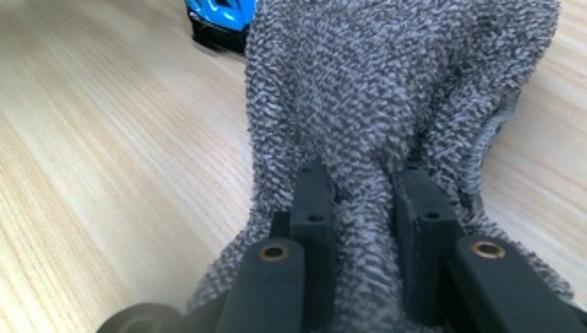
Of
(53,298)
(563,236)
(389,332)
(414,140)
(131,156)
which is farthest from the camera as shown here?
(131,156)

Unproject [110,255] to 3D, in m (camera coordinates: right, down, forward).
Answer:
(-0.064, 0.032, 0.141)

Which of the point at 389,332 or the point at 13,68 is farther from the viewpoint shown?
the point at 13,68

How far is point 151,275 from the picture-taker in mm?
134

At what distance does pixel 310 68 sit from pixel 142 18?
0.470 ft

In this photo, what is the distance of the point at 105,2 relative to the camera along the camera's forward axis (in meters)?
0.22

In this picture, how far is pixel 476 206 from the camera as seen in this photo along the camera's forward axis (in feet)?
0.29

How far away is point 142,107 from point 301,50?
99 millimetres

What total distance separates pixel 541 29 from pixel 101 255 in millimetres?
153

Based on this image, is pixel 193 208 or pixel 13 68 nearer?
pixel 193 208

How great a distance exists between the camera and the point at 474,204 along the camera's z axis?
8.8 cm

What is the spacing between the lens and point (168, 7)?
8.07 inches

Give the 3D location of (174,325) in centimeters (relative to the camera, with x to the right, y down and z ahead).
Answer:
(-1.8, 2.4, 5.9)

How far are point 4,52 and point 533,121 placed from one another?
0.25 metres

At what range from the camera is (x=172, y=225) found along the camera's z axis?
0.14 m

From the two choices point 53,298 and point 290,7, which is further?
point 53,298

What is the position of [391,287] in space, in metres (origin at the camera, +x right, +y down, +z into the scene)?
(0.019, 0.023, 0.072)

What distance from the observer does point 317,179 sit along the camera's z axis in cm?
8.5

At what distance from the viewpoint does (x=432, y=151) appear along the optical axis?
0.292ft

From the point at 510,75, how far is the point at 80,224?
151 mm

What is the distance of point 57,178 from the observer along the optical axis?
163 millimetres

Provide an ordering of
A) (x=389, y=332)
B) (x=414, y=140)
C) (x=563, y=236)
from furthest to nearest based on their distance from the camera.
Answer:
(x=563, y=236) → (x=414, y=140) → (x=389, y=332)

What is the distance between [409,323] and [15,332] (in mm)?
132
